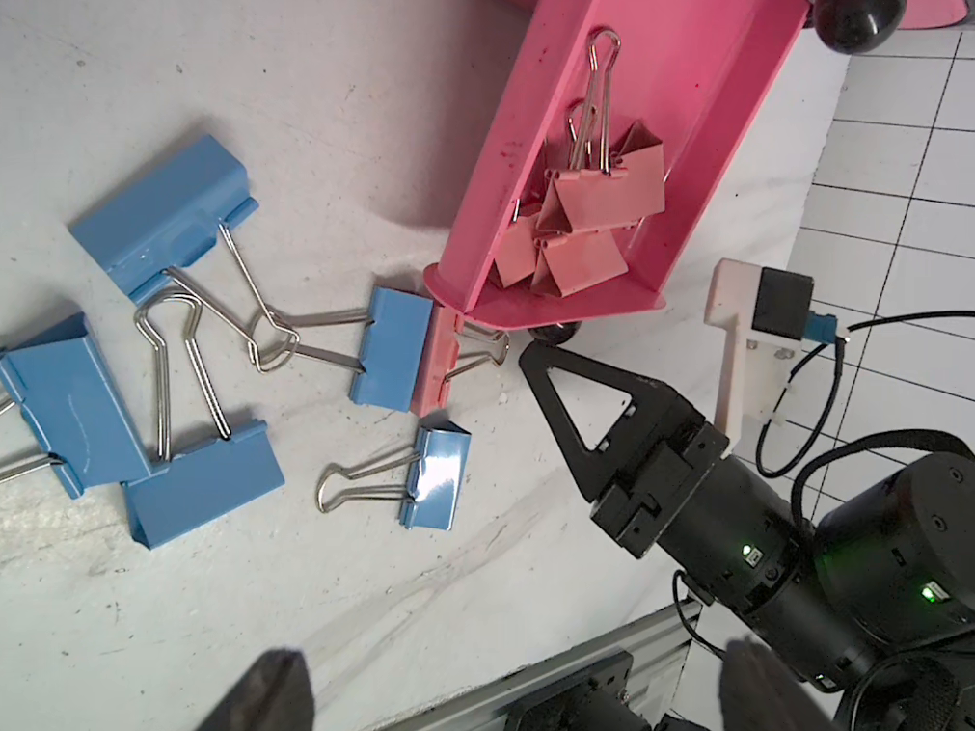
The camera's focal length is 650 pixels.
the boxy blue clip @ 152,230 len - 5.1 cm
the boxy blue clip @ 152,230 depth from viewpoint - 20.3 cm
distance camera to the black knob @ 860,5 - 23.3 cm
